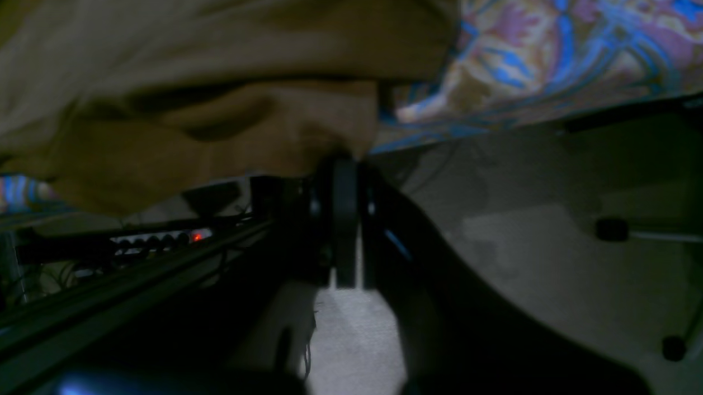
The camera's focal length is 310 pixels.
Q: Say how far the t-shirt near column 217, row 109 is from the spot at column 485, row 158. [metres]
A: 0.918m
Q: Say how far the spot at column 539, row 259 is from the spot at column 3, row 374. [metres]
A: 1.087m
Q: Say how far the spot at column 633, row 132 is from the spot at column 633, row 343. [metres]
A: 0.645m
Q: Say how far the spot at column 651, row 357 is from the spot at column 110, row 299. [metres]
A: 1.376m
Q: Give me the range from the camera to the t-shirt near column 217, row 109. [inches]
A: 4.8in
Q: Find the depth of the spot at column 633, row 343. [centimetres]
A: 92.4cm
